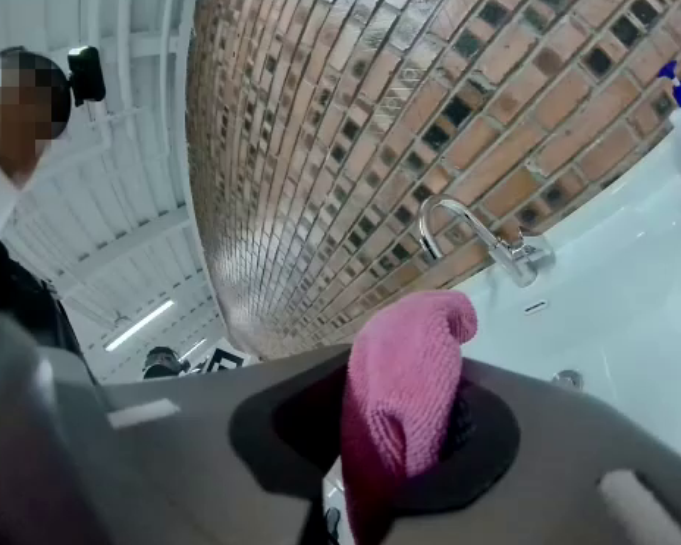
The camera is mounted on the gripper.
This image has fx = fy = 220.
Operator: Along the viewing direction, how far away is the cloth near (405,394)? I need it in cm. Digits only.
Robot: 7.7
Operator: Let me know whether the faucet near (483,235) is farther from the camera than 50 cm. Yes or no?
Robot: No.
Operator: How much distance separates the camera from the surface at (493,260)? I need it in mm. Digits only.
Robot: 419
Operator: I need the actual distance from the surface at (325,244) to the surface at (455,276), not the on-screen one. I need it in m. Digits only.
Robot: 0.451
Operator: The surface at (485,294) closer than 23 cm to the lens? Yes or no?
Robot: No.
